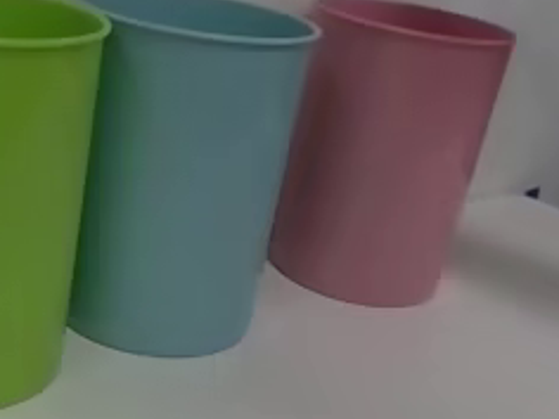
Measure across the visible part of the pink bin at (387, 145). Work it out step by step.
Real span: about 23.1 cm
Opposite edges: (349, 298), (417, 8)
Span in pixels = sqrt((417 - 349)^2 + (298 - 8)^2) = 298 px
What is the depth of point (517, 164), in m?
1.01
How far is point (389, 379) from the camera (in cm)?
61.6
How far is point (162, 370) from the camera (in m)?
0.59
